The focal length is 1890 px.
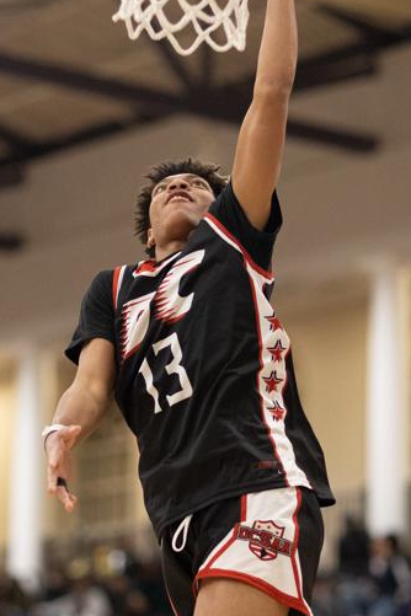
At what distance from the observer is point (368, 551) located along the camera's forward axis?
67.5 ft

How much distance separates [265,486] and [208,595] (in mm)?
316

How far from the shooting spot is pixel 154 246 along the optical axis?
5401mm

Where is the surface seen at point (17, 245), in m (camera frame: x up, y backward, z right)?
(0.88, -26.65, -2.65)

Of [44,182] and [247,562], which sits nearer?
[247,562]

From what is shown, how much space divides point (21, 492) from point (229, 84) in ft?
23.7

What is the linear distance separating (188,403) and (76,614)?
17606 millimetres

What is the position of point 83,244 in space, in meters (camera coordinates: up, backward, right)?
(0.86, -25.32, -1.64)

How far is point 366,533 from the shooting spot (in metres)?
20.8

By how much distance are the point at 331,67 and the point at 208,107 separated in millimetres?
2356

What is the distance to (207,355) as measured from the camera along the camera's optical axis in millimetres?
4916

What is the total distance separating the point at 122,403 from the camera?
518 cm

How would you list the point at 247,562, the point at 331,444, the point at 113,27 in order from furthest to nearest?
the point at 331,444 → the point at 113,27 → the point at 247,562

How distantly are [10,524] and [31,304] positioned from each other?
372 cm

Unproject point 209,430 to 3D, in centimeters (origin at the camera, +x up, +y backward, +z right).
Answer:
(-32, -485, 1)

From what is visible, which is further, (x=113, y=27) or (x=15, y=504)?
(x=15, y=504)

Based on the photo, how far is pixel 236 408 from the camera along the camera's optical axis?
4.87m

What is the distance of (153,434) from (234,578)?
49 cm

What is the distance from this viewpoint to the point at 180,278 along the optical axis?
5.04m

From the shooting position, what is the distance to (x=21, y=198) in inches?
1051

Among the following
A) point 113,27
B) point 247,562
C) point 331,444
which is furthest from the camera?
point 331,444

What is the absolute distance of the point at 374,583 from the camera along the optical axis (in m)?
19.5

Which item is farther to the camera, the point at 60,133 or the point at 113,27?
the point at 60,133
